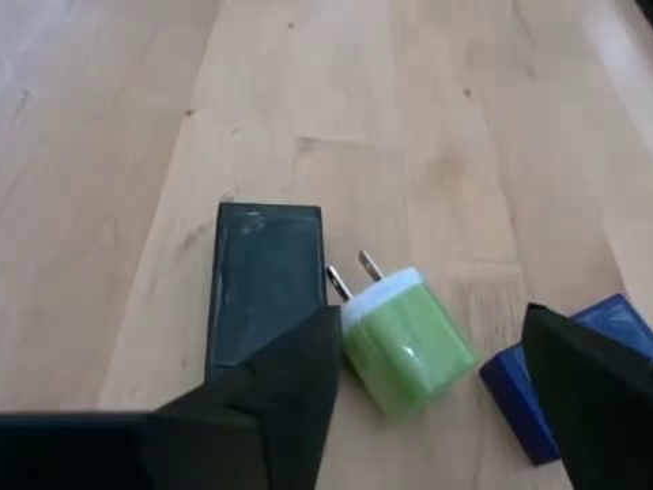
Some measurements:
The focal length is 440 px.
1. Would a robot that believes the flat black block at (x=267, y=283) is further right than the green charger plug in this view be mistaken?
yes
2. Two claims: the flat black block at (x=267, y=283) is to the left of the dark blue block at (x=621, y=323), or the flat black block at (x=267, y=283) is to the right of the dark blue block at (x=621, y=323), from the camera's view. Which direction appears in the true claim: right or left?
left
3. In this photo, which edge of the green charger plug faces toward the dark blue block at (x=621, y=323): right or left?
right
